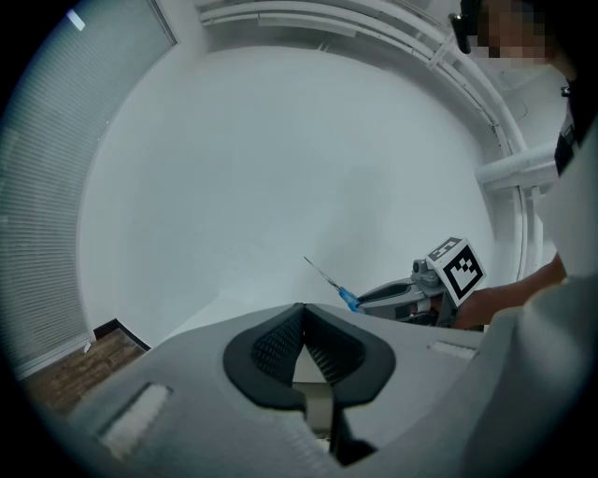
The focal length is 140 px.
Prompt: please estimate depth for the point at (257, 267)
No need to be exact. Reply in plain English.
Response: The photo places the point at (257, 267) at a depth of 0.60 m.

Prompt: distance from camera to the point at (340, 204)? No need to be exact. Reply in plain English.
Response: The point at (340, 204) has a depth from the camera of 0.61 m.

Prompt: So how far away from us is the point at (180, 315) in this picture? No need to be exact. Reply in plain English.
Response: The photo places the point at (180, 315) at a depth of 0.57 m.

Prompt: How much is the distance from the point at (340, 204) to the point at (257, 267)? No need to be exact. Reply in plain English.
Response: The distance separating the point at (340, 204) and the point at (257, 267) is roughly 0.46 m.

